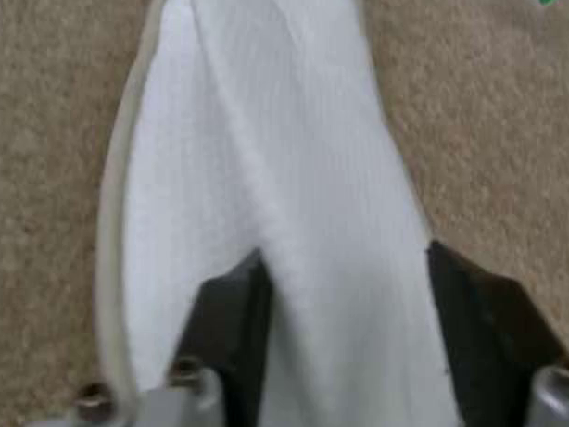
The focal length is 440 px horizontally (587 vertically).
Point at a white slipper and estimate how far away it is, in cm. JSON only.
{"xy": [204, 131], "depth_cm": 14.9}
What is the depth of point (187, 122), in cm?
14.9
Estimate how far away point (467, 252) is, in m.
0.17
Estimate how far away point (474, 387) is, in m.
0.10
